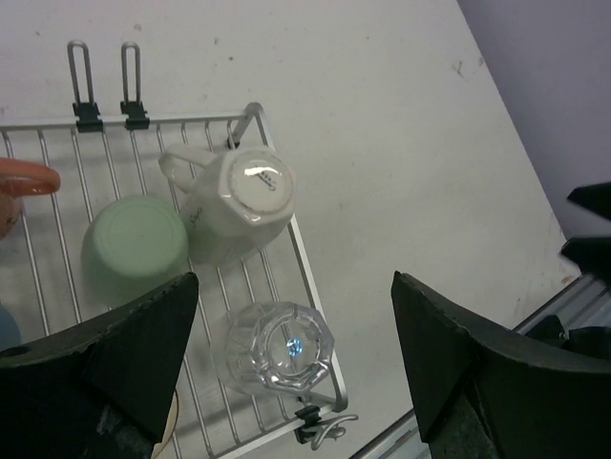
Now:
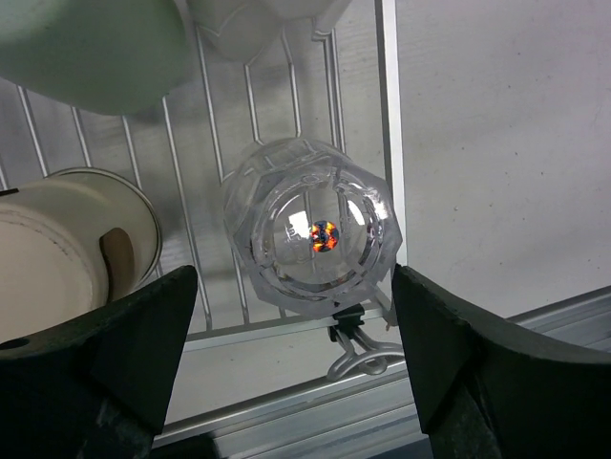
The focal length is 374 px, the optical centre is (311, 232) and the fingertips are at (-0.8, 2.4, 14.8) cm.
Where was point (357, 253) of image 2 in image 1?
[313, 354]
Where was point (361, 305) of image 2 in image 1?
[316, 405]
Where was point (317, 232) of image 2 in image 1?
[291, 345]
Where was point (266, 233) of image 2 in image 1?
[267, 350]
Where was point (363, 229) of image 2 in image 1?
[313, 341]
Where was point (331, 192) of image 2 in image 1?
[294, 323]
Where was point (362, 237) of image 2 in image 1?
[313, 346]
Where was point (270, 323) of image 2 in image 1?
[254, 438]
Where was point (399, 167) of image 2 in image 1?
[319, 303]
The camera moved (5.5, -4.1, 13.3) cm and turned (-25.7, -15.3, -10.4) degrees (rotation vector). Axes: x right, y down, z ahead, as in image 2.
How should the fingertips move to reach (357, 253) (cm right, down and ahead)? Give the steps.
In image 1: (313, 354)
Lens distortion: small
Without the rotation = (313, 354) rotated by (25.7, 15.3, 10.4) degrees = (407, 191)
Disparity in y = 191 - 253 = -62 px
Pixels from centre = 191 - 232 = -41 px
Depth = (focal length * move down - pixels from centre * move ahead) / disparity = (374 * (-4.1) - (-41) * 13.3) / (-62) = (-1533.4 - (-545.3)) / (-62) = -988.1 / (-62) = 15.9 cm
Right of the camera = (x - centre x) * depth / focal length = (357 - 311) * 15.9 / 374 = 2.0 cm
Down from the camera = (y - centre y) * depth / focal length = (253 - 232) * 15.9 / 374 = 0.9 cm
Offset = (right, down, depth) - fingertips = (2.0, 0.9, 15.9) - (-0.8, 2.4, 14.8) = (2.8, -1.5, 1.1) cm
Would the fingertips close on that exact spot? no
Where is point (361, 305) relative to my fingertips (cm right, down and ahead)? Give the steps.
In image 1: (316, 405)
Lens distortion: small
Without the rotation = (316, 405) rotated by (25.7, 15.3, 10.4) degrees = (399, 236)
Disparity in y = 236 - 305 = -69 px
Pixels from centre = 236 - 232 = 4 px
Depth = (focal length * move down - pixels from centre * move ahead) / disparity = (374 * (-4.1) - 4 * 13.3) / (-69) = (-1533.4 - 53.2) / (-69) = -1586.6 / (-69) = 23.0 cm
Right of the camera = (x - centre x) * depth / focal length = (361 - 311) * 23.0 / 374 = 3.1 cm
Down from the camera = (y - centre y) * depth / focal length = (305 - 232) * 23.0 / 374 = 4.5 cm
Offset = (right, down, depth) - fingertips = (3.1, 4.5, 23.0) - (-0.8, 2.4, 14.8) = (3.9, 2.1, 8.2) cm
Would the fingertips close on that exact spot? no
